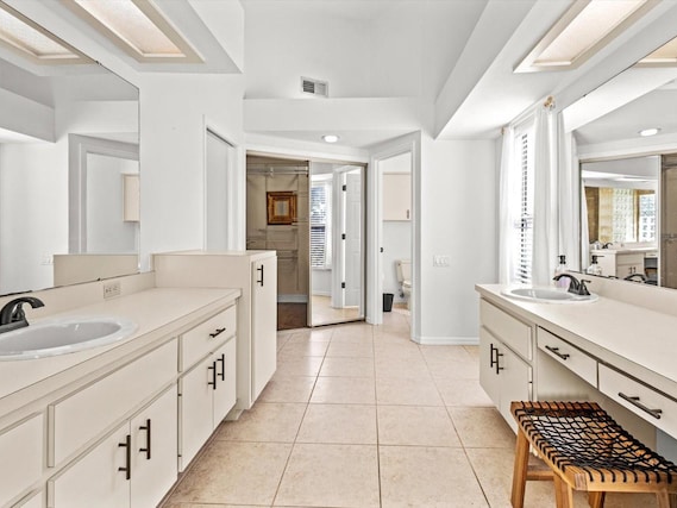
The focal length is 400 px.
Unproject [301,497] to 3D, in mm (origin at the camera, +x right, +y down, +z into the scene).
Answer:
(-168, 1113, 1817)

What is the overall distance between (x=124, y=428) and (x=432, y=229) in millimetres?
3683

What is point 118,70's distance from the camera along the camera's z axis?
89.0 inches

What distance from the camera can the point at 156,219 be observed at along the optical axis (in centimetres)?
266

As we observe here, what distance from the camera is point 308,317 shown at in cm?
518

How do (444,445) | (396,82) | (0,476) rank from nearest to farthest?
1. (0,476)
2. (444,445)
3. (396,82)

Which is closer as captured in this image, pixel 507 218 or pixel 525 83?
pixel 525 83

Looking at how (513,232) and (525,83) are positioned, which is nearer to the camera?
(525,83)

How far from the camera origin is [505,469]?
2034 mm

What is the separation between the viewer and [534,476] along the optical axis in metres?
1.71

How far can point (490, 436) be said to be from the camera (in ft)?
7.79

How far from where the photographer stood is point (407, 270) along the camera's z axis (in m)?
6.84

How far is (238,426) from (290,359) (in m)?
1.38

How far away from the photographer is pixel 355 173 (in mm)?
5631

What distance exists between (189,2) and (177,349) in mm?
1815

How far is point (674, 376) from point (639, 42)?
1.87 meters

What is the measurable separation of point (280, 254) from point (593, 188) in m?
4.53

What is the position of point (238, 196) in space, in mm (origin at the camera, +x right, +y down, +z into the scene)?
(-1030, -589, 4114)

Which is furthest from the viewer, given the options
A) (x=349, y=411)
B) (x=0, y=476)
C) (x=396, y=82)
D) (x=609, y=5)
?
(x=396, y=82)

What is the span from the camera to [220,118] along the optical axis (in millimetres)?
3459

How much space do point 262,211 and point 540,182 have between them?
3973 millimetres

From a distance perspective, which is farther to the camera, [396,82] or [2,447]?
[396,82]

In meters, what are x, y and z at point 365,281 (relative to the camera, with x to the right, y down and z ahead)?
(0.37, 0.37, 5.35)
